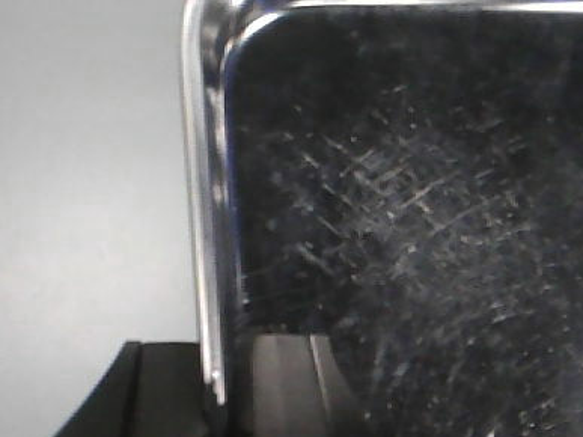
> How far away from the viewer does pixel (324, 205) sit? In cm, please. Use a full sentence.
The distance from the camera to pixel (324, 205) is 16.4 cm.
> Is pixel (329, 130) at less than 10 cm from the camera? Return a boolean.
False
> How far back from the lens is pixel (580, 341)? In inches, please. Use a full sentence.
The distance from the camera to pixel (580, 341) is 6.9 in.
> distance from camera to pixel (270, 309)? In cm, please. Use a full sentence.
Pixel (270, 309) has a depth from the camera of 15.7 cm.
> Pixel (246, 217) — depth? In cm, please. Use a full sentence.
Seen from the camera, pixel (246, 217) lies at a depth of 16.1 cm.
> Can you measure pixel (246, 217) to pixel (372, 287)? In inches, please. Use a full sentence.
The real-world distance between pixel (246, 217) and pixel (372, 287) is approximately 1.2 in.
